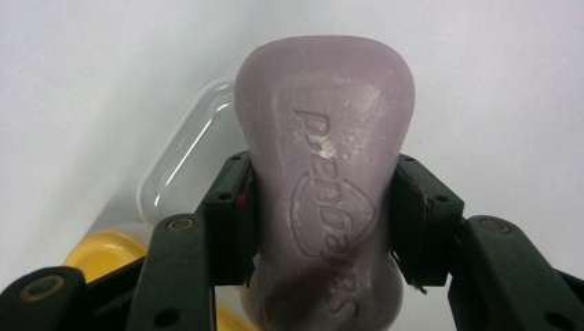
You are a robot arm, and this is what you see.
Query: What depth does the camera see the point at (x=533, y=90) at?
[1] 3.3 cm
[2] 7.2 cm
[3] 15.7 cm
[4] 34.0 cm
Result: 3
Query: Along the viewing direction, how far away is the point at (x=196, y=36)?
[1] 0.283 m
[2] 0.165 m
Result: 2
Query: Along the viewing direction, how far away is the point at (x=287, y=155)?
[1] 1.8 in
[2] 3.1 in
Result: 2
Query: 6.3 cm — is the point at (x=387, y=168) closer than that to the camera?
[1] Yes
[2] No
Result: 2
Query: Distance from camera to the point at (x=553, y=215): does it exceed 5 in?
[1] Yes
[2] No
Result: 1
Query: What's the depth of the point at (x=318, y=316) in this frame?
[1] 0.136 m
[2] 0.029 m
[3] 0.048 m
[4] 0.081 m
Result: 4
